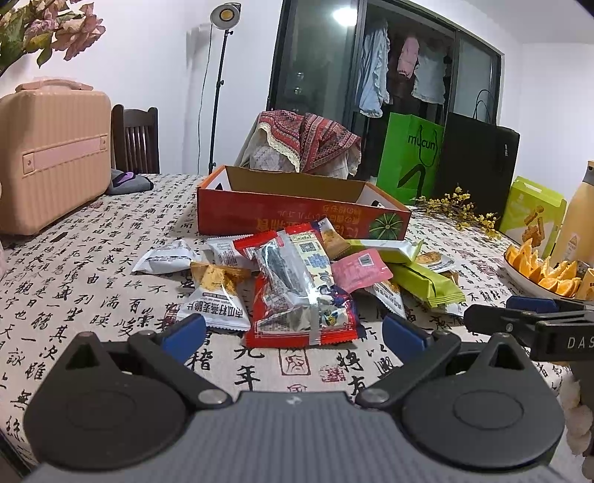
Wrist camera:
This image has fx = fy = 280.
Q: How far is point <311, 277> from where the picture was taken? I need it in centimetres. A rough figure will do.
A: 25 centimetres
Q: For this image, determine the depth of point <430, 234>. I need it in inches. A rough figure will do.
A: 22 inches
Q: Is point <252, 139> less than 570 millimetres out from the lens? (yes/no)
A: no
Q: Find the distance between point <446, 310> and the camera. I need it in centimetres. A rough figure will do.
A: 27 centimetres
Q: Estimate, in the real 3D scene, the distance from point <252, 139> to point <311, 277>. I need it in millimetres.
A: 1246 millimetres
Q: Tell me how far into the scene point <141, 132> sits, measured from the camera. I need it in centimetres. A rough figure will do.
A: 99 centimetres
